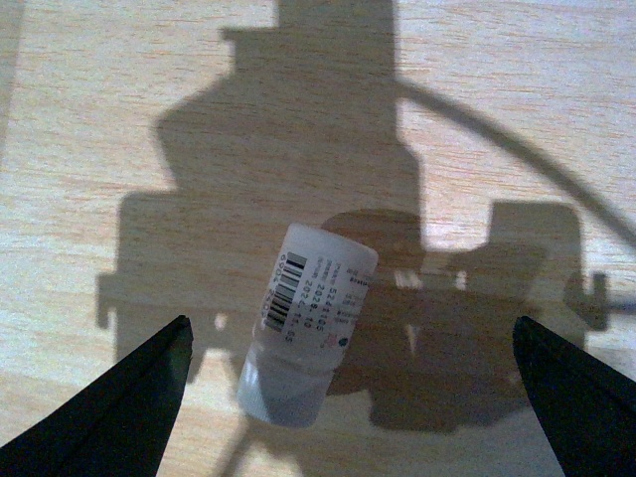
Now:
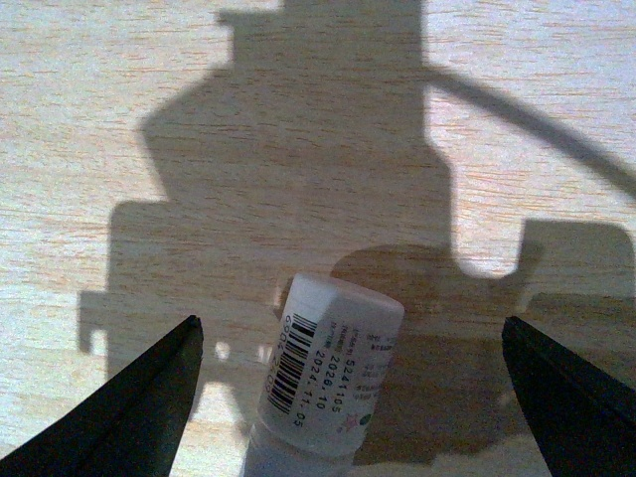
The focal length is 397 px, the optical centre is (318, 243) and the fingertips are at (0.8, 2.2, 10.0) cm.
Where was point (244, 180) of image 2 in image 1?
[248, 150]
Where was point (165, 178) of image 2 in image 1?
[178, 147]
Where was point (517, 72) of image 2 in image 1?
[478, 70]
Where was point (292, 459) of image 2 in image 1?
[284, 372]
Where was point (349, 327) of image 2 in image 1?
[333, 262]
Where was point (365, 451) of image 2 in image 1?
[342, 381]
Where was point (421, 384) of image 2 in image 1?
[393, 324]
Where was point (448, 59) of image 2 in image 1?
[423, 57]
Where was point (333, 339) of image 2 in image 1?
[319, 271]
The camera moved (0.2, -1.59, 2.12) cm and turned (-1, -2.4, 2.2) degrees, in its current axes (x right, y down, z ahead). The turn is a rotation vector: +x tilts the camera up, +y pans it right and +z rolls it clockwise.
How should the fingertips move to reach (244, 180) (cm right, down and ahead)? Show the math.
Same point in image 1: (248, 150)
Lens distortion: small
Corrected for the turn = (248, 150) rotated by (1, 2.4, -2.2) degrees = (261, 146)
Disparity in y = 146 − 180 = -34 px
Pixels from centre = 146 − 243 = -97 px
Depth = (focal length × move down − pixels from centre × move ahead) / disparity = (397 × (-1.59) − (-97) × 2.12) / (-34) = (-631.23 − (-205.64)) / (-34) = -425.59 / (-34) = 12.5 cm
Right of the camera = (x − centre x) × depth / focal length = (244 − 318) × 12.5 / 397 = -2.3 cm
Down from the camera = (y − centre y) × depth / focal length = (180 − 243) × 12.5 / 397 = -2.0 cm
From the fingertips = (right, down, depth) − fingertips = (-2.3, -2.0, 12.5) − (0.8, 2.2, 10.0) = (-3.1, -4.2, 2.5) cm
Would the fingertips close on that exact spot? no
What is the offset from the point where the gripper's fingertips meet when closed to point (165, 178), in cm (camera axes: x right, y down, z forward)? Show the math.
Same point in image 1: (178, 147)
Lens distortion: small
Corrected for the turn = (178, 147) rotated by (1, 2.4, -2.2) degrees = (192, 146)
Disparity in y = 146 − 178 = -32 px
Pixels from centre = 146 − 243 = -97 px
Depth = (focal length × move down − pixels from centre × move ahead) / disparity = (397 × (-1.59) − (-97) × 2.12) / (-32) = (-631.23 − (-205.64)) / (-32) = -425.59 / (-32) = 13.3 cm
Right of the camera = (x − centre x) × depth / focal length = (165 − 318) × 13.3 / 397 = -5.1 cm
Down from the camera = (y − centre y) × depth / focal length = (178 − 243) × 13.3 / 397 = -2.2 cm
From the fingertips = (right, down, depth) − fingertips = (-5.1, -2.2, 13.3) − (0.8, 2.2, 10.0) = (-5.9, -4.4, 3.3) cm
Would the fingertips close on that exact spot? no
